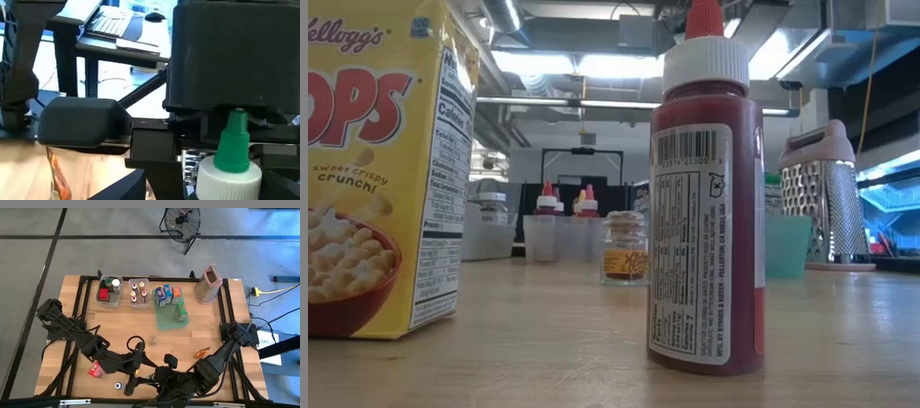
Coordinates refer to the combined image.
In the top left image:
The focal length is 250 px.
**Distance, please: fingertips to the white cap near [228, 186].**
1.4 cm.

